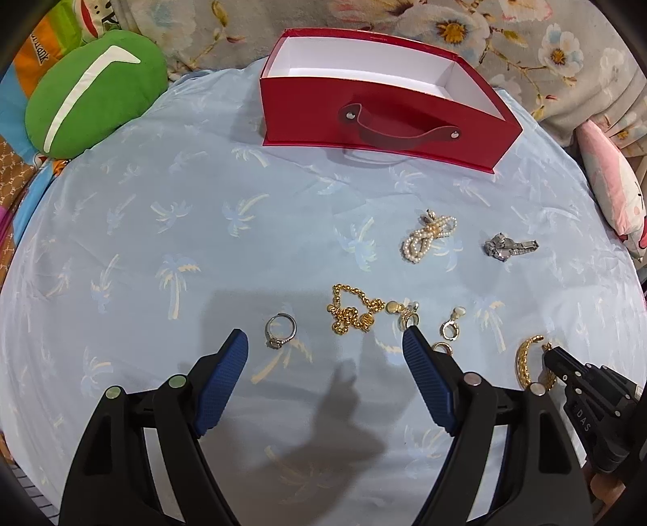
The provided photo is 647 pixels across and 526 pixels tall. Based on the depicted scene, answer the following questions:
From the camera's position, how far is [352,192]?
0.235 meters

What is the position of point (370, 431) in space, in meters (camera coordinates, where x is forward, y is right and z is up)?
(0.132, 0.030, -0.109)

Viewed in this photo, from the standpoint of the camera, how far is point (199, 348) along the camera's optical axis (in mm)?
152

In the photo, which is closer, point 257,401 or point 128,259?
point 257,401

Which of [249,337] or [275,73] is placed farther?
[275,73]

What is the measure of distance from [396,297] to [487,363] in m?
0.098

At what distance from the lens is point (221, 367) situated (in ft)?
0.275

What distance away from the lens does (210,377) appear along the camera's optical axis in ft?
0.248

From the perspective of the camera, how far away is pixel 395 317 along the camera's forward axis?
17.4cm

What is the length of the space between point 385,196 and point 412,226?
4.2cm

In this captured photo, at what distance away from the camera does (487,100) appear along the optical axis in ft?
0.870

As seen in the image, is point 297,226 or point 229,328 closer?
point 229,328

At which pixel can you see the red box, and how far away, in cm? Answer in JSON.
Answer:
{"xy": [387, 117], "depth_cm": 23.5}

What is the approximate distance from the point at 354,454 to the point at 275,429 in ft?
0.175

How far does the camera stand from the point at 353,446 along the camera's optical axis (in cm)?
12.7

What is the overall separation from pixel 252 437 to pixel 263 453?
0.042ft

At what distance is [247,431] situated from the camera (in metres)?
0.127

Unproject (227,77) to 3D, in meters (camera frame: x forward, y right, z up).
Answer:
(0.357, -0.187, 0.358)
